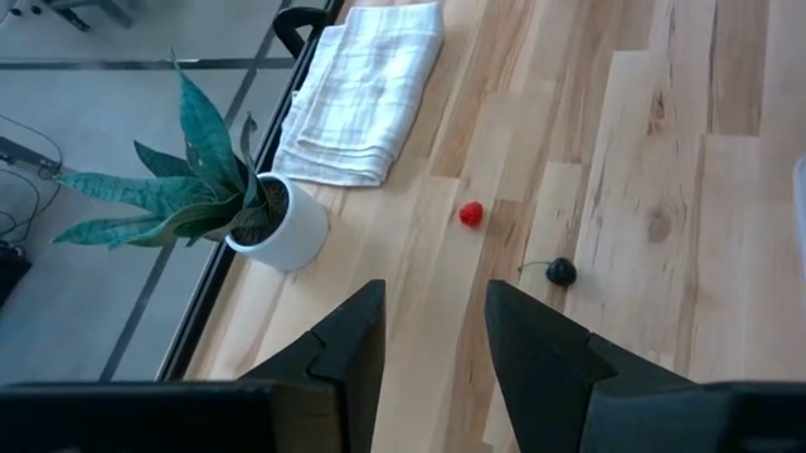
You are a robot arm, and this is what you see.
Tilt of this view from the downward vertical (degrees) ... 31°
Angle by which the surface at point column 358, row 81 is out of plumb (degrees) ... 86°
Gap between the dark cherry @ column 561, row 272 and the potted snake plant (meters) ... 0.245 metres
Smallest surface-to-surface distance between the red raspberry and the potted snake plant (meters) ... 0.155 metres
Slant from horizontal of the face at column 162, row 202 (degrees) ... 47°
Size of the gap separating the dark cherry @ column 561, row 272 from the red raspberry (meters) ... 0.085 metres
